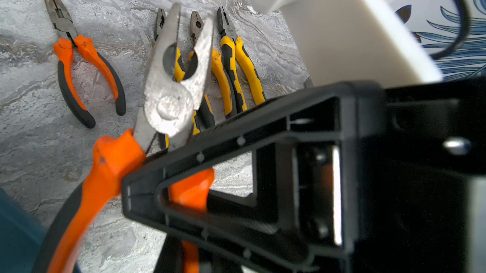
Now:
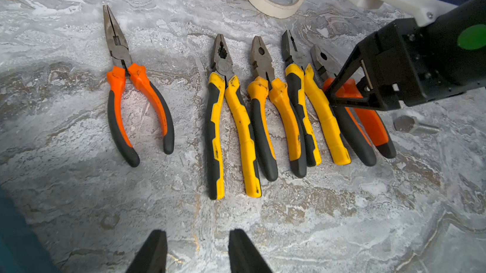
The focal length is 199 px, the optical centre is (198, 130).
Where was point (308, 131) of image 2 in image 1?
[238, 91]
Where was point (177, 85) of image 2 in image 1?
[125, 56]
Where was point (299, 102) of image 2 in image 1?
[231, 68]
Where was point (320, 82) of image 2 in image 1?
[247, 51]
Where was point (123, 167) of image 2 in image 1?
[80, 130]
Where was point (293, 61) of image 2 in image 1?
[226, 33]
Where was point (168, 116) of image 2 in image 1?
[118, 84]
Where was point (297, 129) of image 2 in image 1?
[229, 89]
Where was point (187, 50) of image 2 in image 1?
[131, 24]
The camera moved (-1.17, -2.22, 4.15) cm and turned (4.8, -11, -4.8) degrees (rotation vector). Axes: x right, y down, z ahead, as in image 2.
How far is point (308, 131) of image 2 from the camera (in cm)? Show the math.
Match in image 1: (238, 91)
Lens distortion: small
With the camera's turn undone = (238, 91) rotated by (-4.8, 11, 4.8) degrees = (282, 112)
Shift in x = 282 - 308 = -26 px
Pixels from centre = 282 - 198 = 84 px
Depth = (focal length * move right - pixels from centre * move ahead) / shift = (199 * (-1.17) - 84 * 4.15) / (-26) = (-232.83 - 348.6) / (-26) = -581.43 / (-26) = 22.4 cm
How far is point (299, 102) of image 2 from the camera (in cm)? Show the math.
Match in image 1: (231, 68)
Lens distortion: small
With the camera's turn undone = (231, 68) rotated by (-4.8, 11, 4.8) degrees = (275, 88)
Shift in x = 275 - 299 = -24 px
Pixels from centre = 275 - 198 = 77 px
Depth = (focal length * move right - pixels from centre * move ahead) / shift = (199 * (-1.17) - 77 * 4.15) / (-24) = (-232.83 - 319.55) / (-24) = -552.38 / (-24) = 23.0 cm
